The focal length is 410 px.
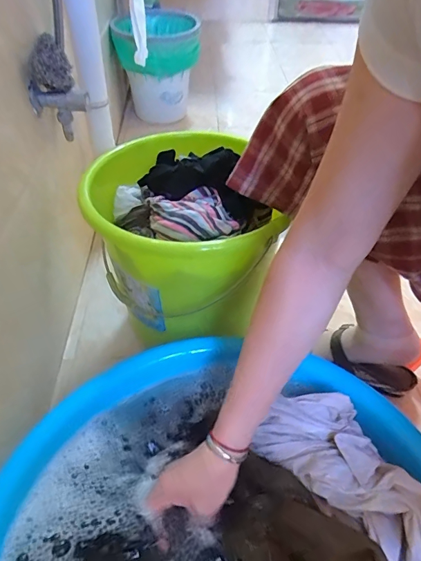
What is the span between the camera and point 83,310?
31.14 inches

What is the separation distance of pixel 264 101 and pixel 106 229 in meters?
1.68

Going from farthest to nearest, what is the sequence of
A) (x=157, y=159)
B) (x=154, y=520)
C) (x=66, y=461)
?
(x=157, y=159)
(x=66, y=461)
(x=154, y=520)

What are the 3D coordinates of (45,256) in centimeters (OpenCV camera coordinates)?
(-26.7, -3.9, 66.4)

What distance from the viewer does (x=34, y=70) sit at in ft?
1.89

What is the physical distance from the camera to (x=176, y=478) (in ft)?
1.43

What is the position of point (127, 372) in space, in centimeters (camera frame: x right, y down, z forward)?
(-10.6, 11.7, 52.0)

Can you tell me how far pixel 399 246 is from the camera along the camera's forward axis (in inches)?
16.99

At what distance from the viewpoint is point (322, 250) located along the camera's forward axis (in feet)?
1.19

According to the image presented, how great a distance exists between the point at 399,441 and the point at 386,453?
22 mm

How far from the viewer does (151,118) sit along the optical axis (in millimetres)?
1313

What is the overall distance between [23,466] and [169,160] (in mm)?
481

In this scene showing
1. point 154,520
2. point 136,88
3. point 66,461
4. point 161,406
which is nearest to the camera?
point 154,520

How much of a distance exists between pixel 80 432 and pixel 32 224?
0.32m

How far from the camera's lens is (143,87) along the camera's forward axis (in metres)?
1.20

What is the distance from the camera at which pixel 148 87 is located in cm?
121.0

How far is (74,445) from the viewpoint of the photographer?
1.576 ft

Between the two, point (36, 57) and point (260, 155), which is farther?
point (36, 57)

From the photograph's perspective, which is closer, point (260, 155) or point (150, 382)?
point (260, 155)

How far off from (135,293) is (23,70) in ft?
1.16

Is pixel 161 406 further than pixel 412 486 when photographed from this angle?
Yes

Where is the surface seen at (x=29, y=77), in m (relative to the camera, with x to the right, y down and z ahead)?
(-0.265, -0.298, 0.601)

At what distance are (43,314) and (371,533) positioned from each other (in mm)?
516
